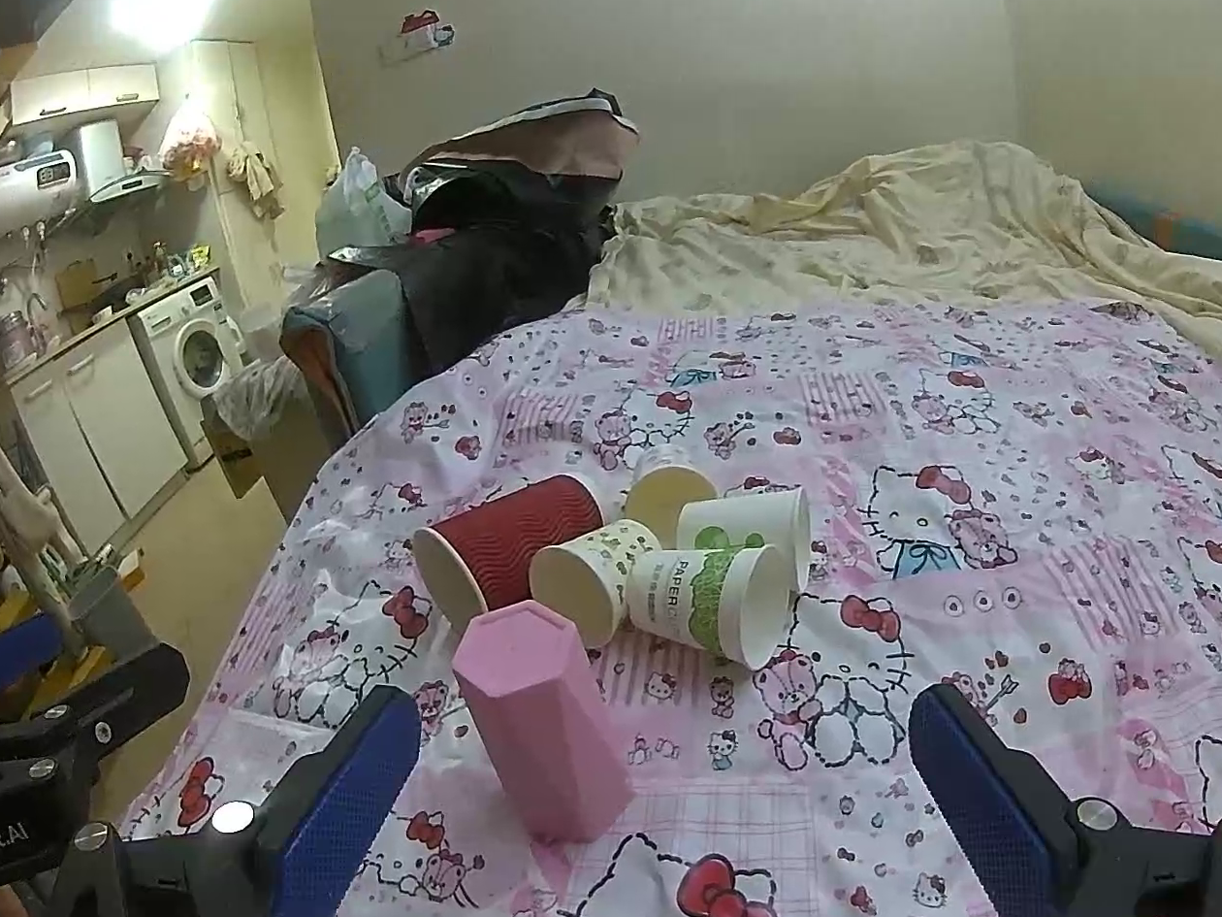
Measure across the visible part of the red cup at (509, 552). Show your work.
Real size ≈ 13.7 cm
Edge pixels: (426, 586), (603, 516)
Size in pixels = √((603 − 426)² + (586 − 516)²) = 190 px
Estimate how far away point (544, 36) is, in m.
1.25
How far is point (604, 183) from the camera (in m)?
1.14
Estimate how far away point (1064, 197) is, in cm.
103.9
